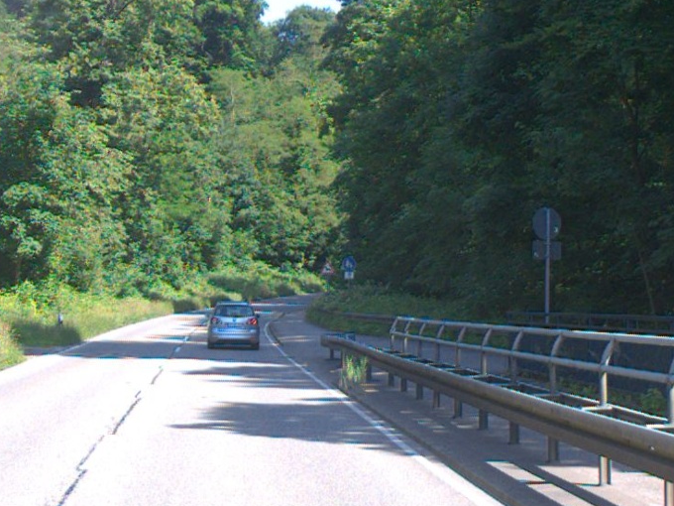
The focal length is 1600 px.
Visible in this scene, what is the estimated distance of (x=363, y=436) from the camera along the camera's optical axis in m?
19.3

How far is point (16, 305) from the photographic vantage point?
60181 millimetres

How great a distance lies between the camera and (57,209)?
206 feet

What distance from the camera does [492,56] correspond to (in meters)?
47.5

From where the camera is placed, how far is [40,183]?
6196 cm

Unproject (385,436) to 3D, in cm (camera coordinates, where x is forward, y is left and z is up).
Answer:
(1918, -57, -209)

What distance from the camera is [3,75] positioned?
7018 centimetres

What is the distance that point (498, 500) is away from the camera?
13.1m

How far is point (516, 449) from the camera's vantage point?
16594 mm

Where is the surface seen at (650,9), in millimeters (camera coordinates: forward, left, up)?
(37847, -7246, 5367)

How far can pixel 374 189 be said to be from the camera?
8038cm

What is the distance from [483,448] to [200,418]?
6254 mm

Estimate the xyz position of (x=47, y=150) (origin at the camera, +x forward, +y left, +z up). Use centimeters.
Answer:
(6115, 1114, 378)
